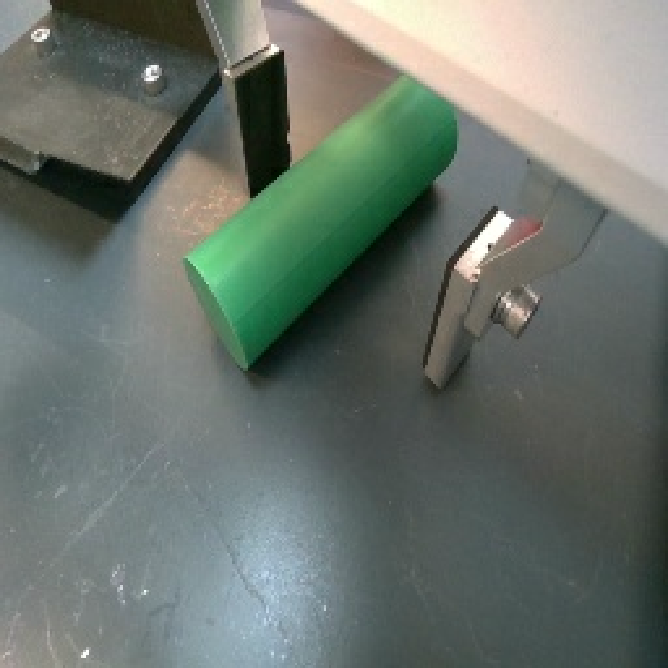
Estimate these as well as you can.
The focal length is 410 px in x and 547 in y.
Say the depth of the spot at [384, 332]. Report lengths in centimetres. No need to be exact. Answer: around 14 centimetres
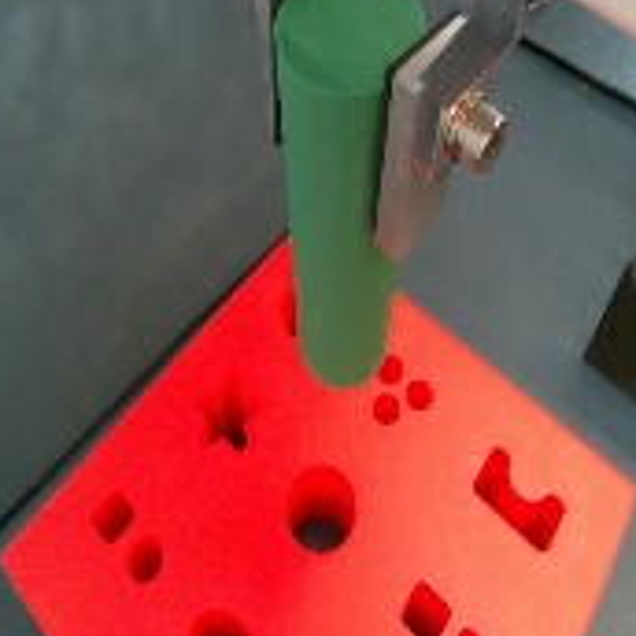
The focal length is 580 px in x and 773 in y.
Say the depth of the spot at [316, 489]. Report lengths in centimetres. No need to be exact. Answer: around 32 centimetres
